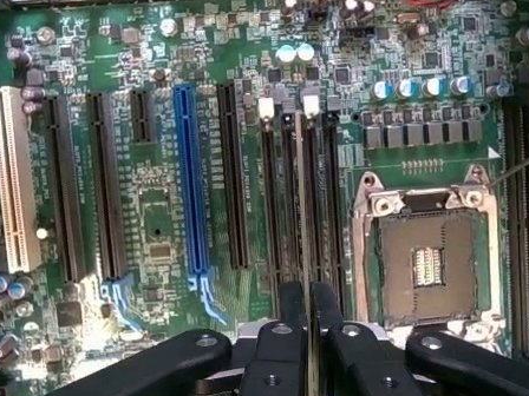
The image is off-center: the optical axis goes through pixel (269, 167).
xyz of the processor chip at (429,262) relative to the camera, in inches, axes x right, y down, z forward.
3.3, 1.9, 9.5
